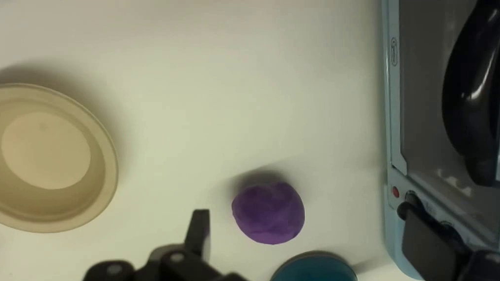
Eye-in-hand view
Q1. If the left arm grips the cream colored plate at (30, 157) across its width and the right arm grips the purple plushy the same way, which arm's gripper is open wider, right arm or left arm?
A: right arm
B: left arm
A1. B

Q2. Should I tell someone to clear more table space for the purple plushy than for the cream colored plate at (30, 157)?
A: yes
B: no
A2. B

